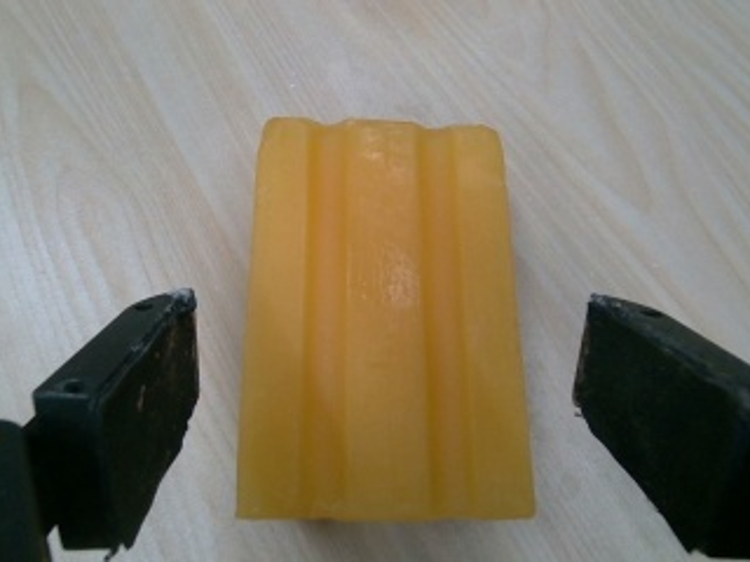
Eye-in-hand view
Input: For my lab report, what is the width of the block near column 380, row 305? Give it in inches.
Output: I'd put it at 2.7 inches.
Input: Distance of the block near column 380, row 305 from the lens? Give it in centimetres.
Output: Depth: 13.2 centimetres.
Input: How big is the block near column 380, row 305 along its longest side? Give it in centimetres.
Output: My estimate is 10.7 centimetres.
